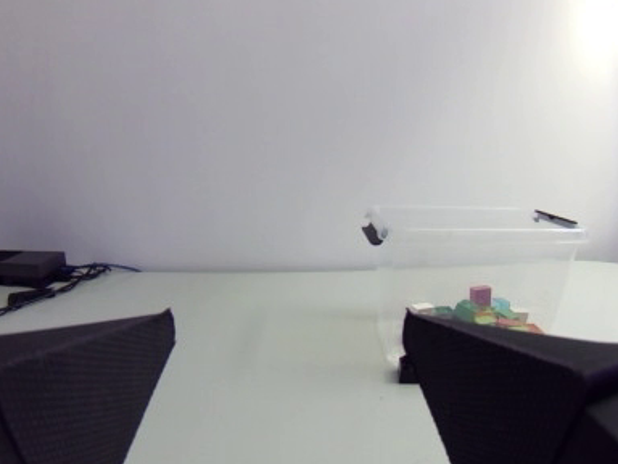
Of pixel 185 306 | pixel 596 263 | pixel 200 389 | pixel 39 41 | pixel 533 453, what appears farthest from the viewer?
pixel 596 263

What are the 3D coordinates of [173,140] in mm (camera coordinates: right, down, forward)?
(-295, -199, 740)

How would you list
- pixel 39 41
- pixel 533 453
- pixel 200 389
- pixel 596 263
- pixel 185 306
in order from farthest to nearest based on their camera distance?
1. pixel 596 263
2. pixel 39 41
3. pixel 185 306
4. pixel 200 389
5. pixel 533 453

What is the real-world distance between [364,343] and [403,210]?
0.204 metres

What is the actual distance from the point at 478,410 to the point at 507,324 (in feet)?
1.339

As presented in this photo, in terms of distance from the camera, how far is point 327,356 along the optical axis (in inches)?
17.86

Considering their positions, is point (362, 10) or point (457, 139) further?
point (457, 139)

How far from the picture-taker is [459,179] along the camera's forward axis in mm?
807

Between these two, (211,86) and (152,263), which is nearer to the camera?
(211,86)

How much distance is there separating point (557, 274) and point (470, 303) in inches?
5.07

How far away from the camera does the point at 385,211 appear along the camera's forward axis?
537 millimetres

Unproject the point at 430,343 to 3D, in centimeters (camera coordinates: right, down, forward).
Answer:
(3.2, 2.9, 8.9)

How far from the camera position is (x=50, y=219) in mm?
749

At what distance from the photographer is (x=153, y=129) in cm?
73.1

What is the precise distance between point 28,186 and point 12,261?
22.5cm

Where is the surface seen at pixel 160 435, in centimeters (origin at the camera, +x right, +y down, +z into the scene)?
(-13.9, 19.6, 28.8)

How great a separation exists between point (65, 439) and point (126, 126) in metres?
0.815

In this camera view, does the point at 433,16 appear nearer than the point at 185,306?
No

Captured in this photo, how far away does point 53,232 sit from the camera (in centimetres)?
75.7

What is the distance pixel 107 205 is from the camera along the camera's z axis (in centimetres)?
75.5

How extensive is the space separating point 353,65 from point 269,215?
380mm

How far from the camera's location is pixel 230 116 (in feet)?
2.429

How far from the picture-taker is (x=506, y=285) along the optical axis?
388 millimetres
